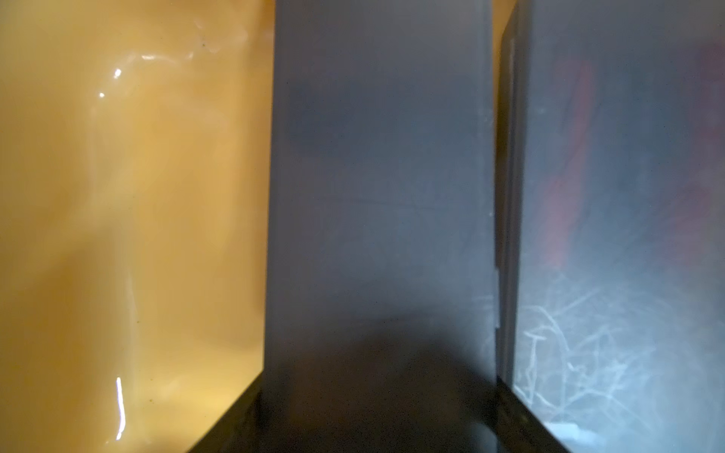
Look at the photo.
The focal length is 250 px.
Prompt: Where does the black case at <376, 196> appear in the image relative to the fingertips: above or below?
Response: above

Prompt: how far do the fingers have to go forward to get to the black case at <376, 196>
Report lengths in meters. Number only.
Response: 0.017

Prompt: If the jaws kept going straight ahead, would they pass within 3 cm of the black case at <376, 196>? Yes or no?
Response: no

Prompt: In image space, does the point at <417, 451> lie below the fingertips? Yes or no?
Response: yes

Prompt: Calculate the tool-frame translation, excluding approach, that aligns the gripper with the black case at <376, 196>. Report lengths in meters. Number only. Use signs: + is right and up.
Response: 0.002, 0.059

